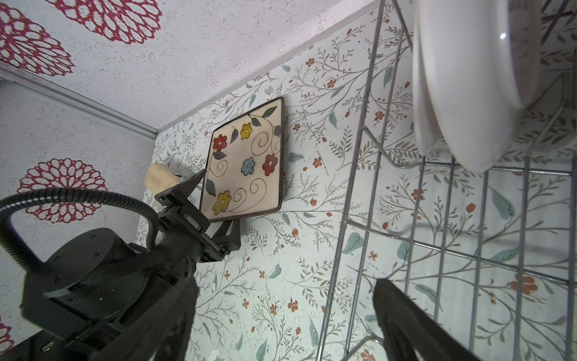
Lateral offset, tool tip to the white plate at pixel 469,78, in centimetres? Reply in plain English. Close to 10.8 cm right.
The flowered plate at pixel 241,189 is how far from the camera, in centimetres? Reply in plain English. I'd say 39.2 cm.
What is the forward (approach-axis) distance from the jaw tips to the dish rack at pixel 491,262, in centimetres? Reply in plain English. About 6.1 cm.
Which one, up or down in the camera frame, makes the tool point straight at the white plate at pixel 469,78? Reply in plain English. Nudge it up.
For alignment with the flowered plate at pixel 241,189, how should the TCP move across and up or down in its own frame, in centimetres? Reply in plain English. It's 8.4 cm left and 11.1 cm down.
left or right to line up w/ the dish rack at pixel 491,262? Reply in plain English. My answer: right.
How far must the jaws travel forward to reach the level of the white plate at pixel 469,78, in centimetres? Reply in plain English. Around 6.5 cm forward.
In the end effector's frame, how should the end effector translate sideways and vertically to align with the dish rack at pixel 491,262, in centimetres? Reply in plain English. It's 18.0 cm right and 5.4 cm down.
